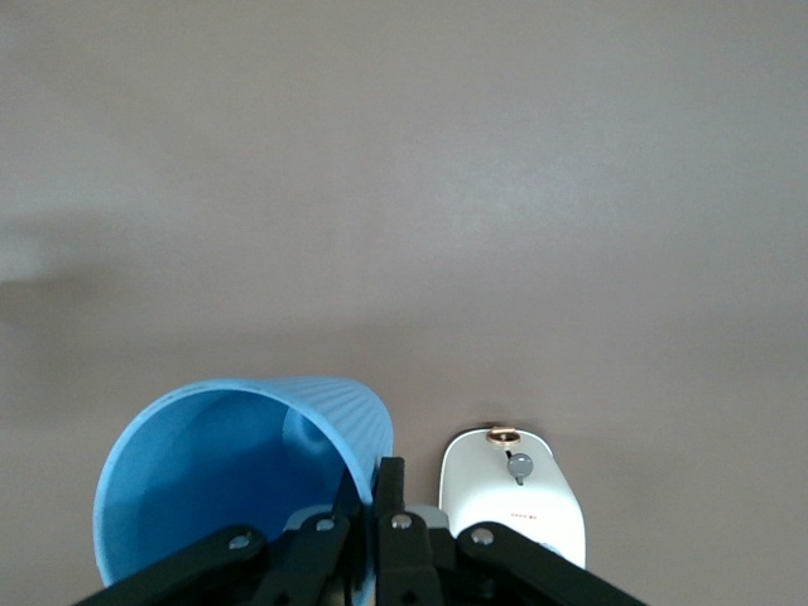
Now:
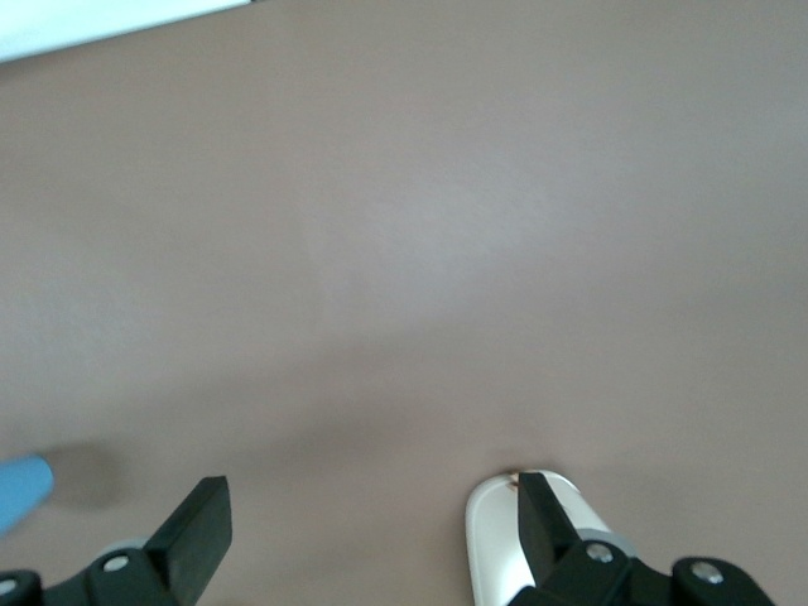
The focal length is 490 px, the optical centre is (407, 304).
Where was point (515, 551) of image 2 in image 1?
[477, 492]
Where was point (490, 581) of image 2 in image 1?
[449, 512]
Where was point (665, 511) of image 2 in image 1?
[635, 491]
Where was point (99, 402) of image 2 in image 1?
[118, 291]
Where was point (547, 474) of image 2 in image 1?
[524, 434]
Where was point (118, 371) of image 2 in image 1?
[138, 266]
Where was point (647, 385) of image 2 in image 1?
[641, 366]
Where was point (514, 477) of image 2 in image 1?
[493, 431]
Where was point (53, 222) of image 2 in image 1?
[97, 114]
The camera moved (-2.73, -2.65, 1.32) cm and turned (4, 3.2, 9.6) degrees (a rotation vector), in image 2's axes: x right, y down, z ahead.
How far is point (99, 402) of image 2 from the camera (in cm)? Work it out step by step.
In image 1: (118, 291)
Lens distortion: small
Without the rotation = (118, 291) rotated by (-4, -3.2, -9.6) degrees = (84, 378)
Disparity in y = 378 − 402 = -24 px
Pixels from centre = 378 − 304 = 74 px
Depth = (focal length × move down − pixels from centre × move ahead) / disparity = (490 × (-2.65) − 74 × 1.32) / (-24) = (-1298.5 − 97.68) / (-24) = -1396.18 / (-24) = 58.2 cm
